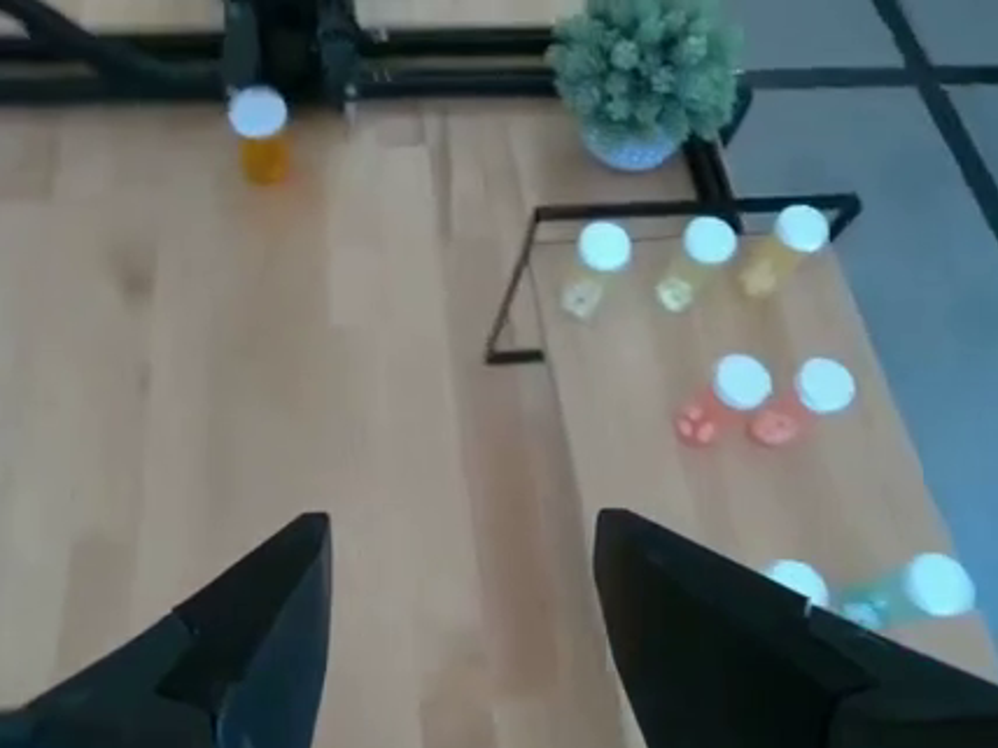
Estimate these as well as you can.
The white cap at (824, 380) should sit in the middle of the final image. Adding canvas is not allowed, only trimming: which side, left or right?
left
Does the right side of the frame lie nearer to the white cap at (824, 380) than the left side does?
yes
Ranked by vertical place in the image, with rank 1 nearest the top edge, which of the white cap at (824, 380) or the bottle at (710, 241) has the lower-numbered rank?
the bottle
